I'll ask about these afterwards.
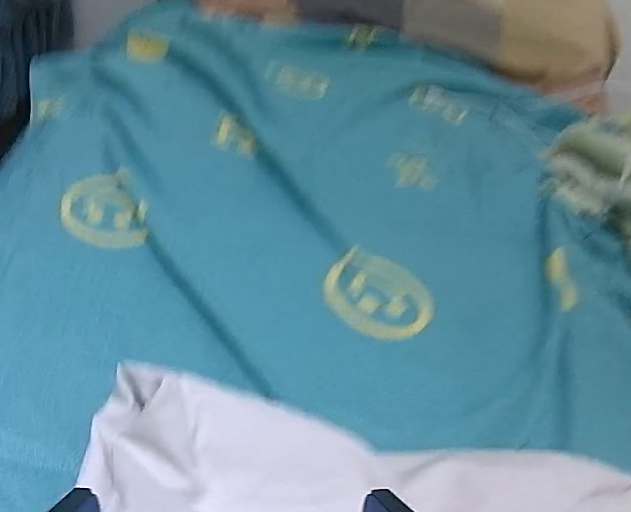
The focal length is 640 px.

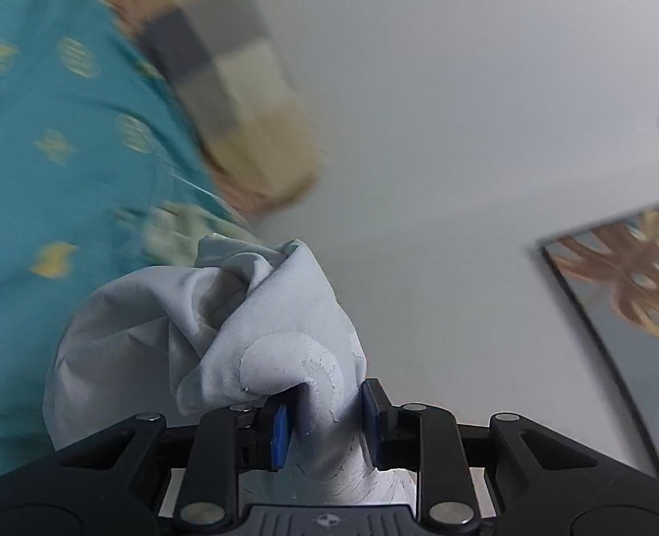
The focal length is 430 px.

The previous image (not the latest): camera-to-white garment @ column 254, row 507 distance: 24cm.
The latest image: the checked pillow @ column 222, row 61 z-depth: 87cm.
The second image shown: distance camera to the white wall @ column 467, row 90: 117cm.
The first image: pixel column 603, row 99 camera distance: 100cm.
